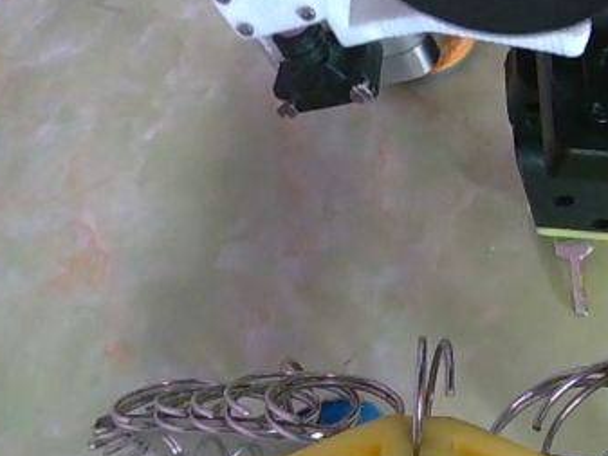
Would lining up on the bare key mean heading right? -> yes
